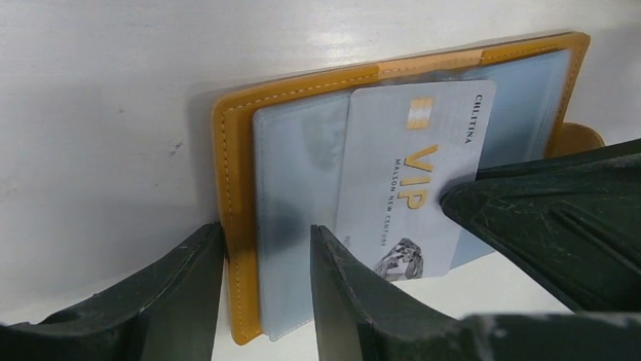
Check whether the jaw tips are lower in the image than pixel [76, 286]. No.
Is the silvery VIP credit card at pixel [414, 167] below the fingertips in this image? No.
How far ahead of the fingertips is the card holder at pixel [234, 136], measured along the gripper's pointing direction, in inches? About 0.4 in along the axis.
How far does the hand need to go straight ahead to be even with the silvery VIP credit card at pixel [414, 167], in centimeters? Around 2.4 cm forward.
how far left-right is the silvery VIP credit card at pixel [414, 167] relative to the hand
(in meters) 0.052 m right to line up with the silvery VIP credit card at pixel [414, 167].
